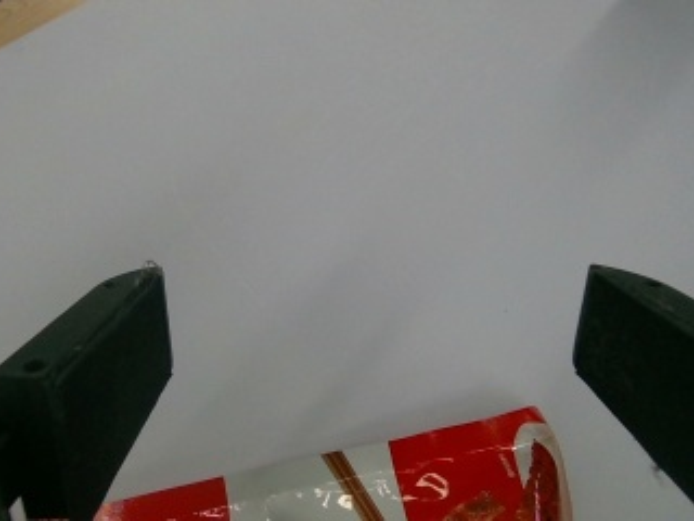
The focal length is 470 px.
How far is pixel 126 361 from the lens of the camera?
0.252ft

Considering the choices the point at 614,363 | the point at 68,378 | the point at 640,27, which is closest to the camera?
the point at 68,378

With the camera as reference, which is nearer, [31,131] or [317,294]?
[317,294]

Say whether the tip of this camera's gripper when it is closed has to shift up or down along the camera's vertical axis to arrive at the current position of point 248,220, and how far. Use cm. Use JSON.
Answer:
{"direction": "up", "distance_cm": 2.7}

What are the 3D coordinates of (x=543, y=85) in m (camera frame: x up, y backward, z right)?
(0.100, -0.274, 0.112)

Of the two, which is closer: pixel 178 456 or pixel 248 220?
pixel 178 456

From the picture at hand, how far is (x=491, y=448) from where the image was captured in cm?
16.0

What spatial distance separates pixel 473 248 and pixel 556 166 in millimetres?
69

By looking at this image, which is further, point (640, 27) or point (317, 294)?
point (640, 27)

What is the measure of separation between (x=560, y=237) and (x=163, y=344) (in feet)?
0.628

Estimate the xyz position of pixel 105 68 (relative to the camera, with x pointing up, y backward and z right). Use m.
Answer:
(0.117, -0.279, -0.148)

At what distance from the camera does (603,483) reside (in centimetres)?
17.2

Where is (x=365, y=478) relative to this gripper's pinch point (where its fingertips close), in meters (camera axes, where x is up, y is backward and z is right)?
(-0.066, -0.044, 0.003)

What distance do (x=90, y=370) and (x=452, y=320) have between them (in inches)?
6.27

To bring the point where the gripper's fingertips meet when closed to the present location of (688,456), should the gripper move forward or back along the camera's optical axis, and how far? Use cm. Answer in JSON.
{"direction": "back", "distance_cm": 3.9}

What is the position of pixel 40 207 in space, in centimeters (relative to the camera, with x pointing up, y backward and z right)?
(2.7, -22.8, -15.5)

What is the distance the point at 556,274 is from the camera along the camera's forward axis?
0.214 meters

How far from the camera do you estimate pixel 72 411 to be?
0.063 meters

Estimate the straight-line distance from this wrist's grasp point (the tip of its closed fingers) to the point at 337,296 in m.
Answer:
0.094

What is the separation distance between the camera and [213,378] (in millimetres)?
188

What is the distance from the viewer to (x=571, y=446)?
0.584ft

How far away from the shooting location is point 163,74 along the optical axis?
276 millimetres

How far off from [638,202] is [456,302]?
0.108 metres

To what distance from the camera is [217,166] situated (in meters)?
0.242

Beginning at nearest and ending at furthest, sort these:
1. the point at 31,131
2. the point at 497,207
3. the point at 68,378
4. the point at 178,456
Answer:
the point at 68,378 → the point at 178,456 → the point at 497,207 → the point at 31,131

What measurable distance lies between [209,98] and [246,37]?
0.185ft

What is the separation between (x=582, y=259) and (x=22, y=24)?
1.305ft
